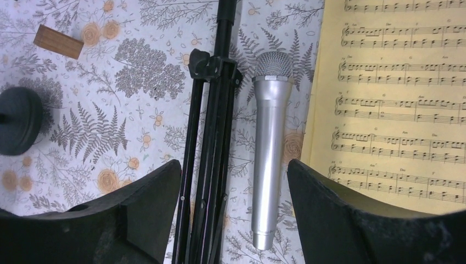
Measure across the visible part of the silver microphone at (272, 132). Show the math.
Physical span ≈ 22.7 cm
Edge pixels: (272, 246), (273, 51)
Span in pixels = sqrt((273 - 272)^2 + (246 - 51)^2) = 195 px
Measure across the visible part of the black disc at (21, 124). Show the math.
Physical span ≈ 10.4 cm
Edge pixels: (21, 87), (21, 154)
Span in pixels = 154 - 87 = 67 px
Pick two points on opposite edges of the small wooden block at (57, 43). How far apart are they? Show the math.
Physical span ≈ 2.9 cm
Edge pixels: (54, 51), (62, 33)
Span in pixels = sqrt((62 - 54)^2 + (51 - 33)^2) = 20 px
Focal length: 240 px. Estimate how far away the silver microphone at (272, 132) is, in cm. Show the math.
Distance = focal length * physical span / span in pixels = 240 * 22.7 / 195 = 27.9 cm
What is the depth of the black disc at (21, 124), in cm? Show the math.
Distance = focal length * physical span / span in pixels = 240 * 10.4 / 67 = 37.3 cm
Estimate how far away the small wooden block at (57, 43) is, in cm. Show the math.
Distance = focal length * physical span / span in pixels = 240 * 2.9 / 20 = 34.8 cm
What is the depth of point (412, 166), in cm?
26.2
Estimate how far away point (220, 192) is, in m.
0.292
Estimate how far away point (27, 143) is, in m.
0.360
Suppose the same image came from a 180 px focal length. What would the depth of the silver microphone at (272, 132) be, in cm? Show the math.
Distance = focal length * physical span / span in pixels = 180 * 22.7 / 195 = 21.0 cm
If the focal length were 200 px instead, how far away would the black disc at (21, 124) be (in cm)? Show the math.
Distance = focal length * physical span / span in pixels = 200 * 10.4 / 67 = 31.0 cm
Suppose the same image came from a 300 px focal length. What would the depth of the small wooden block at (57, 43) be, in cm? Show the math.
Distance = focal length * physical span / span in pixels = 300 * 2.9 / 20 = 43.5 cm
